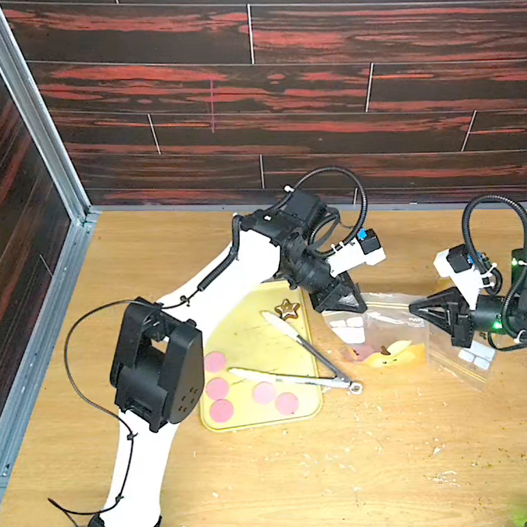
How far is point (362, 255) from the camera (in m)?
0.777
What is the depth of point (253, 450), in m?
0.865
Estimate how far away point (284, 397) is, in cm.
92.1
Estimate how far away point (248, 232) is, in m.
0.669
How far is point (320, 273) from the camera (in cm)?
77.6
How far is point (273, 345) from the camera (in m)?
0.985
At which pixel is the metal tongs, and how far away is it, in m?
(335, 379), 0.910 m
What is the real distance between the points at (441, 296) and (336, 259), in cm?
17.4
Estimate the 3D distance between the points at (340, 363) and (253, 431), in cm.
20.6
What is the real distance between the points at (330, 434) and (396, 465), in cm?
12.2
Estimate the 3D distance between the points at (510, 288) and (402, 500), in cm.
39.1
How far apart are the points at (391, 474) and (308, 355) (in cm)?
25.2
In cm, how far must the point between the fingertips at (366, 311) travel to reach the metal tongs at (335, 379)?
15.3
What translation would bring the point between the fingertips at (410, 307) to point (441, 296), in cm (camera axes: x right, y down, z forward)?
3.9, -2.1, -4.2
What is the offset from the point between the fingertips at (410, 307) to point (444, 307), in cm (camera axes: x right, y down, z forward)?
4.0, -0.6, -5.6
